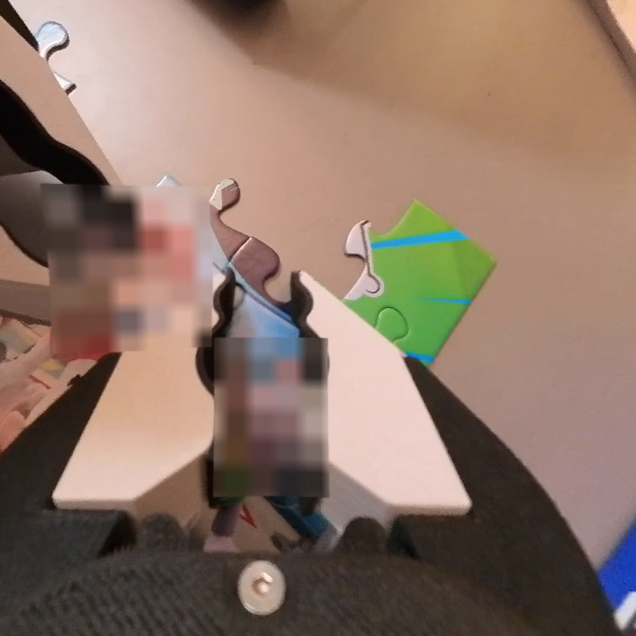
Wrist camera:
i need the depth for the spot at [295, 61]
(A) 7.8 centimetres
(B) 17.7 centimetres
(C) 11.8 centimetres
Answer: (B) 17.7 centimetres
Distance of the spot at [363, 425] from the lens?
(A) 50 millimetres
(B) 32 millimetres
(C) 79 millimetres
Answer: (C) 79 millimetres
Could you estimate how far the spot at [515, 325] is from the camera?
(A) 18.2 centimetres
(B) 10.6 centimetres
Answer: (A) 18.2 centimetres
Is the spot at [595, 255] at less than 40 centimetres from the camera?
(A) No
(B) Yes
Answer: (B) Yes
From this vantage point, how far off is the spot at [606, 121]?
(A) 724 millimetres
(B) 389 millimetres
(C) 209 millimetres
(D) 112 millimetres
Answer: (C) 209 millimetres
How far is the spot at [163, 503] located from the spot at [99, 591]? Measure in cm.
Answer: 1.7 centimetres
